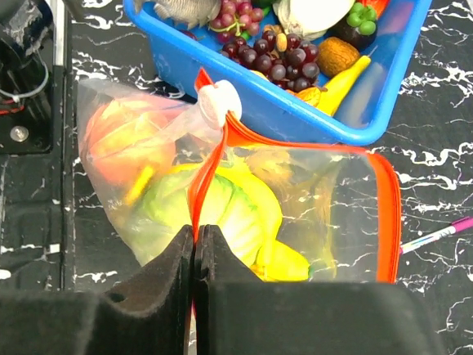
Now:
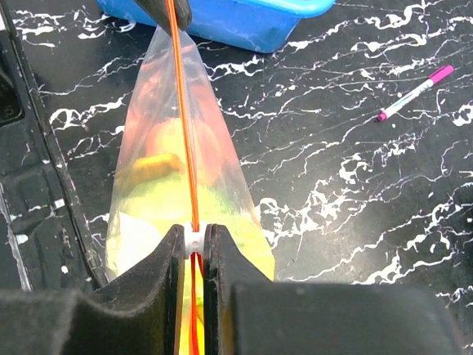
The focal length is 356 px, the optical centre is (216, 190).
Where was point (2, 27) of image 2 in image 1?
[60, 62]
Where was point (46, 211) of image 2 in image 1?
[39, 252]
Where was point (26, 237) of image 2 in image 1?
[9, 274]
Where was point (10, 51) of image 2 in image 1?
[59, 86]
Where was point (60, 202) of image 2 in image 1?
[56, 247]
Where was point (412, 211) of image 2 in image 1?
out of view
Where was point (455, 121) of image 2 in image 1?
[470, 275]
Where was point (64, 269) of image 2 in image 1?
hidden
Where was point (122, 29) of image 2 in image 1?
[170, 96]
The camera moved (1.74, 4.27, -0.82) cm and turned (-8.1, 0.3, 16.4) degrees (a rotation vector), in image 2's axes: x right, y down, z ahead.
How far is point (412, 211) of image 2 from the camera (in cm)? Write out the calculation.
Match in image 1: out of view, so can't triangulate
Depth ≈ 44.7 cm
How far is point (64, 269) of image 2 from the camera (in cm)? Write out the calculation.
Match in image 1: hidden, so can't triangulate
Depth ≈ 39.2 cm
